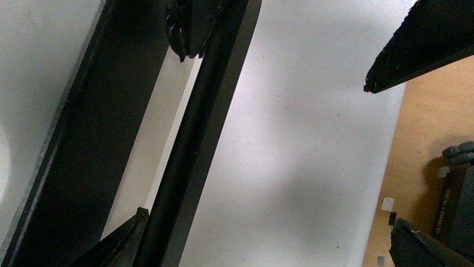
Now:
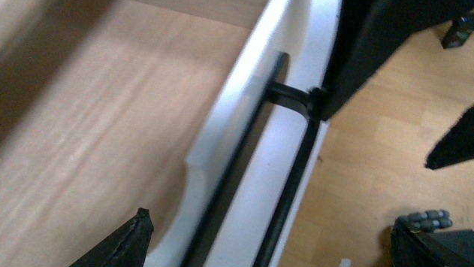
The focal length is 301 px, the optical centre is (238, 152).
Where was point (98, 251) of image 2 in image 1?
on the gripper
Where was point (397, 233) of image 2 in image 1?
on the gripper
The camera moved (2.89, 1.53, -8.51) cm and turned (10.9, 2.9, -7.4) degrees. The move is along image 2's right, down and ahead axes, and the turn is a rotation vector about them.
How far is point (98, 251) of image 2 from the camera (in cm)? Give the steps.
Match in image 1: it moves with the camera, so can't triangulate
Depth by eye ≈ 7.7 cm
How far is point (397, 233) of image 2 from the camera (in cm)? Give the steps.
Match in image 1: it moves with the camera, so can't triangulate
Depth by eye ≈ 9.7 cm
